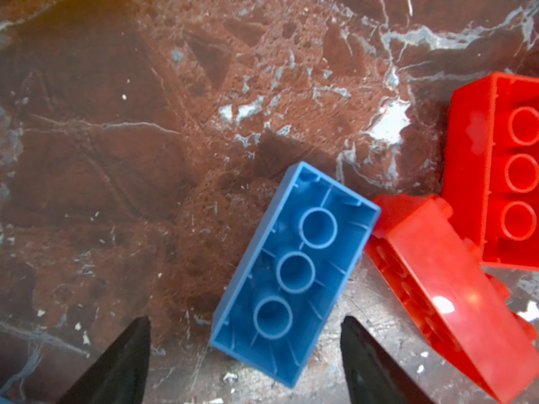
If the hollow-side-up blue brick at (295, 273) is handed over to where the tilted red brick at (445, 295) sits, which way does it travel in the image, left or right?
right
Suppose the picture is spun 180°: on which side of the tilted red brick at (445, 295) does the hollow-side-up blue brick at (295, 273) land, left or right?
right
